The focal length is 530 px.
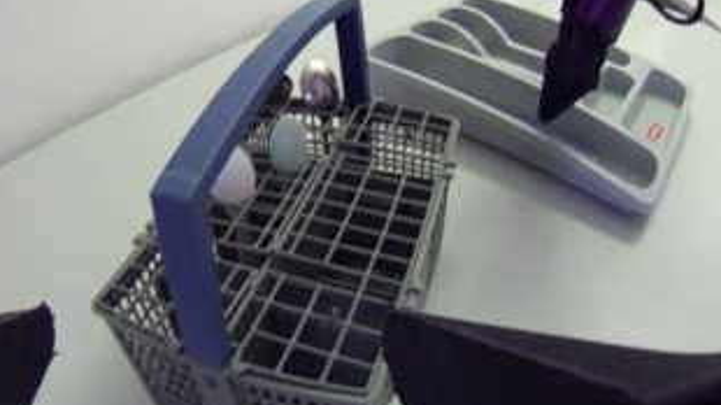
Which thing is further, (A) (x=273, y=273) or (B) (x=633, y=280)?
(B) (x=633, y=280)

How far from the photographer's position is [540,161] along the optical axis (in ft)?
1.617

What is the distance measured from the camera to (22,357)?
78 millimetres

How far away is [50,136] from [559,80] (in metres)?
0.594

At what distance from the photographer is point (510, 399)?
0.077m

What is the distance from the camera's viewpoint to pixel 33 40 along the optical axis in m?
0.518

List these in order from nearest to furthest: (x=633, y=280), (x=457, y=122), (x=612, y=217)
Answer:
(x=457, y=122) → (x=633, y=280) → (x=612, y=217)

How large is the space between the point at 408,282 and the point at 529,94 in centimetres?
36.8

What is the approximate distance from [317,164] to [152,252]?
0.372ft

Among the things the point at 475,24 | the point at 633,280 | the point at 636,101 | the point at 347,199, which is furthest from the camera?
the point at 475,24

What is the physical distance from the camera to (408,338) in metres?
0.111

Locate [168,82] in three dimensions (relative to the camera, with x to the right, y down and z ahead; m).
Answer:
(-0.256, -0.164, 0.668)

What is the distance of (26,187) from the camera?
503mm

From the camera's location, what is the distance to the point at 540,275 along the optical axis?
408mm

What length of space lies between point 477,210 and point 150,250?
298 millimetres

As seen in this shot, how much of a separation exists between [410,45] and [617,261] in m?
0.347

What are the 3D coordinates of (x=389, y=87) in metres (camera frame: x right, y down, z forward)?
(0.035, -0.125, 0.575)

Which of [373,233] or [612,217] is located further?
[612,217]

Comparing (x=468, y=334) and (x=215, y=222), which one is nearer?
(x=468, y=334)

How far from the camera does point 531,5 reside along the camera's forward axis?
2.792ft

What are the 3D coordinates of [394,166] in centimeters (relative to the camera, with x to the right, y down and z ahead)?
(2.1, -2.1, 31.9)

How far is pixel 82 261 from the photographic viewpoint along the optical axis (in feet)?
1.376

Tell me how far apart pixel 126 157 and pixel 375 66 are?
11.56 inches
